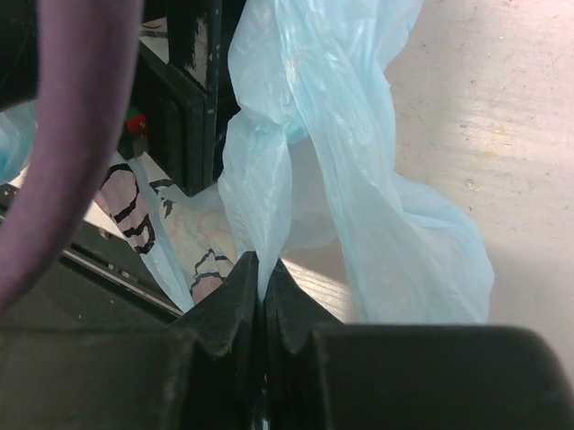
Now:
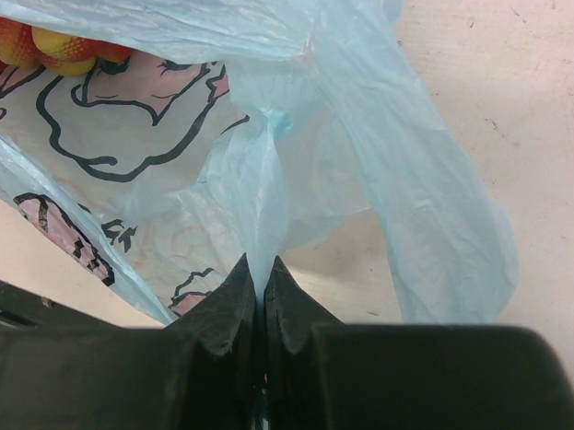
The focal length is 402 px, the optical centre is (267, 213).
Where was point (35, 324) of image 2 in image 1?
[92, 254]
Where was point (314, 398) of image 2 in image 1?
on the gripper
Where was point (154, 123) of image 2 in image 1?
hidden
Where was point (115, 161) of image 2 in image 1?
hidden
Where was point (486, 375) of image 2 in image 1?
on the gripper
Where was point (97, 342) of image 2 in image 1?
on the gripper
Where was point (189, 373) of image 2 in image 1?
on the gripper
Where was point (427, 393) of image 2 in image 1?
on the gripper
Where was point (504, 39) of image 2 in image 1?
out of view
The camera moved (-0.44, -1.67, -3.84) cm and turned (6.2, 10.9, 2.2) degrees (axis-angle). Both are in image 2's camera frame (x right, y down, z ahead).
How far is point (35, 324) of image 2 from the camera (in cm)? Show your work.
Match in image 1: (92, 254)
Lens distortion: small
With the camera's turn undone = (92, 254) rotated by (-6.2, -10.9, -2.2) degrees = (-10, 315)
Disparity in x = -10 − 35 = -45 px
Pixels from centre = -10 − 267 = -277 px
Depth = (focal length × move right − pixels from centre × move ahead) ÷ disparity = (402 × (-0.44) − (-277) × (-3.84)) ÷ (-45) = (-176.88 − 1063.68) ÷ (-45) = -1240.56 ÷ (-45) = 27.6 cm
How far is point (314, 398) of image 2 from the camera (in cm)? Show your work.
Match in image 1: it moves with the camera, so can't triangulate
Depth by eye ≈ 3.4 cm
